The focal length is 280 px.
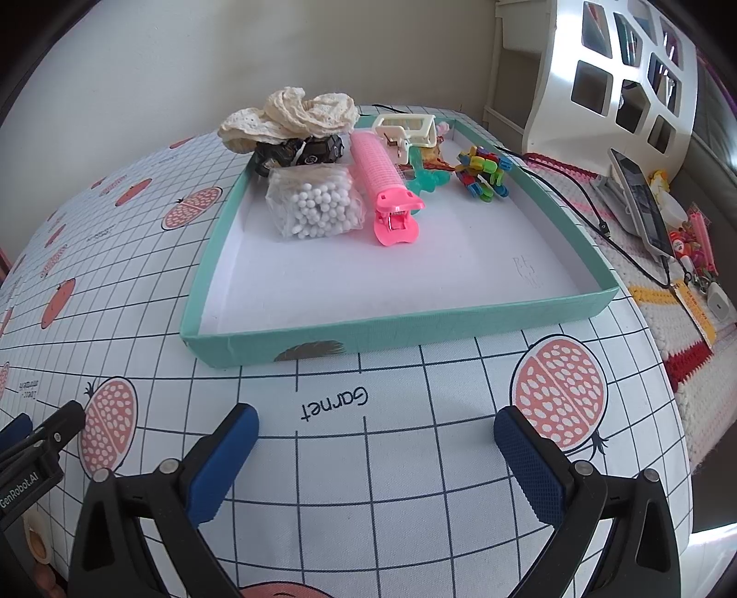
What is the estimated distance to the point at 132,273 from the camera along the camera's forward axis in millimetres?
171

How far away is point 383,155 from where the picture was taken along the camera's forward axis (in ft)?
0.565

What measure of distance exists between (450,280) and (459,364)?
0.052 meters

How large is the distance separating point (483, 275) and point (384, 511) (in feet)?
0.446

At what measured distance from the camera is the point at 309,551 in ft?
0.269

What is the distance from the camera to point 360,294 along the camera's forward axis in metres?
0.151

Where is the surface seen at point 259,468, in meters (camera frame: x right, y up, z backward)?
(-0.048, -0.060, -0.101)

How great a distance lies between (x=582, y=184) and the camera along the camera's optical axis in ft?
0.907

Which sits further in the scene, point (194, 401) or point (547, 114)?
point (547, 114)

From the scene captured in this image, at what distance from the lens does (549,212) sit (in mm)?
170

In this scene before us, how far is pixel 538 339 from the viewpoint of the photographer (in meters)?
0.136

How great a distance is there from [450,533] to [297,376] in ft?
0.315

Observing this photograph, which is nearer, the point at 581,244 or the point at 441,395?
the point at 441,395

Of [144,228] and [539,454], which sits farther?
[144,228]

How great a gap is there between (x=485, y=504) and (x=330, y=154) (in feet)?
0.893

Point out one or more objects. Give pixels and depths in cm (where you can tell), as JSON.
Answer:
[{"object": "phone", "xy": [640, 203]}, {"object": "black toy car", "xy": [304, 150]}, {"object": "cream clip", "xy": [408, 129], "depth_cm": 19.2}, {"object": "knitted mat", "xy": [688, 324]}, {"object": "pink hair roller clip", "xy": [383, 189], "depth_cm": 15.6}, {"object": "cream lace cloth", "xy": [295, 115]}]

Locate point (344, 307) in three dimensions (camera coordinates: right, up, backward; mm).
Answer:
(-15, 9, -146)

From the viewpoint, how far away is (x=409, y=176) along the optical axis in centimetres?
21.4
